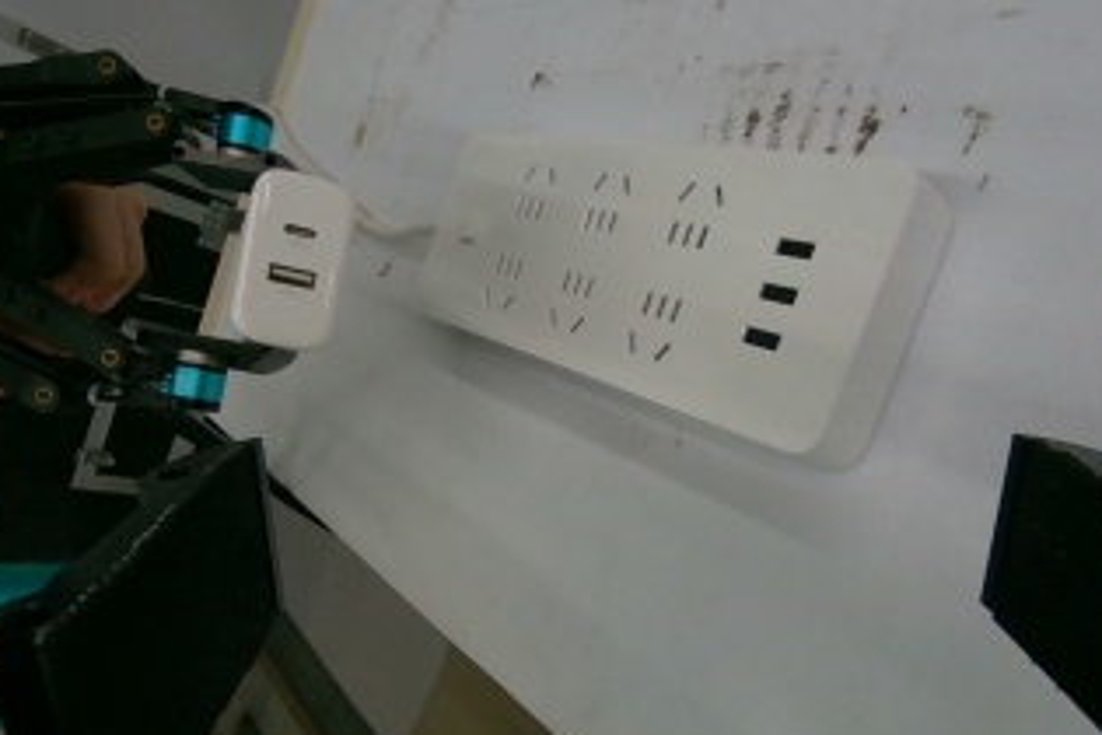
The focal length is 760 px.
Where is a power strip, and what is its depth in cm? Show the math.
Location: (711, 274)
Edge pixels: (632, 389), (723, 151)
Span in pixels = √((723 − 632)² + (389 − 151)²) = 255 px
Physical span ≈ 8.3 cm
Depth = focal length × physical span / span in pixels = 760 × 8.3 / 255 = 24.7 cm
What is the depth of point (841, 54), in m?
0.255
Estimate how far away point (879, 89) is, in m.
0.243
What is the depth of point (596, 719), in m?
0.276
